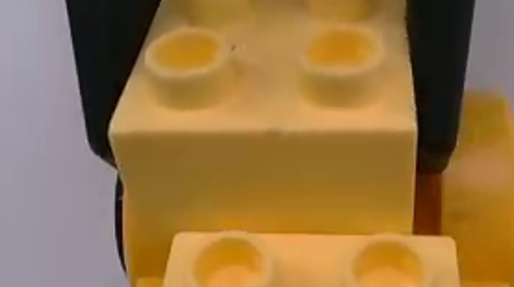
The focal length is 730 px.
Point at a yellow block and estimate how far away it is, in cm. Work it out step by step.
Position in the image: (483, 193)
Edge pixels: (482, 93), (482, 280)
Apparent size = 280 − 93 = 187 px
Physical size ≈ 2.7 cm
Distance from the camera = focal length × physical size / apparent size = 730 × 2.7 / 187 = 10.5 cm
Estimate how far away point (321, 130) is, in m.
0.076
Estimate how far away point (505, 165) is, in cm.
9.9
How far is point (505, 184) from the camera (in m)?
0.098
